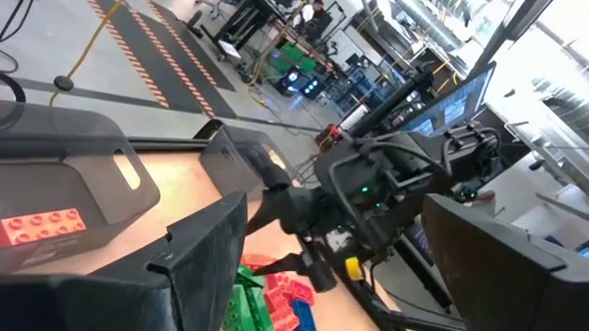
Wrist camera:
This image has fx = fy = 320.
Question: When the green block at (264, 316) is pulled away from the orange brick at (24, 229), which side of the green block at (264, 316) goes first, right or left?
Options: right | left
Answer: right

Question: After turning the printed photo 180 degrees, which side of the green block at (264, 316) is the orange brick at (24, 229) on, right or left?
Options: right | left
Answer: right

